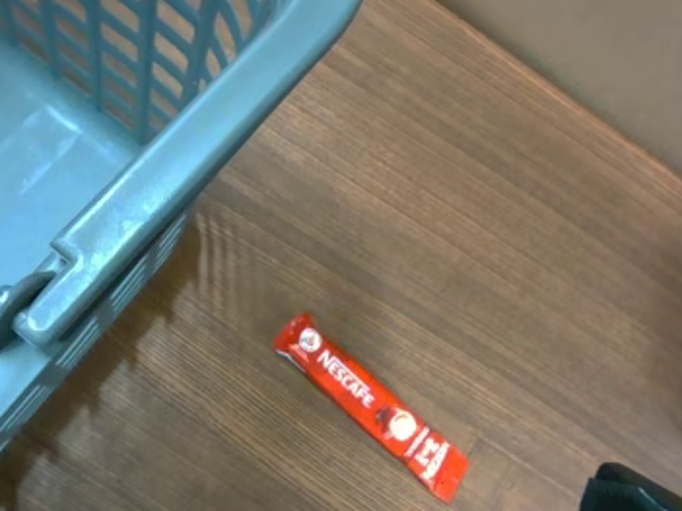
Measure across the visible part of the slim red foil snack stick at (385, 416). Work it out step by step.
Real size ≈ 15.6 cm
Endpoints: (285, 326), (459, 482)
Size in the image = √((459 − 285)² + (482 − 326)²) = 234 px
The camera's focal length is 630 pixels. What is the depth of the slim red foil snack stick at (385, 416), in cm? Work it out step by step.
Depth = focal length × real size ÷ size in the image = 630 × 15.6 ÷ 234 = 42.0 cm
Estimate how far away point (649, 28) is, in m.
0.43
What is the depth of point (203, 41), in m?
0.28
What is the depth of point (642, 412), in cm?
45.7
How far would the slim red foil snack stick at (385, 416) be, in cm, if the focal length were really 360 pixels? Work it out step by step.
Depth = focal length × real size ÷ size in the image = 360 × 15.6 ÷ 234 = 24.0 cm
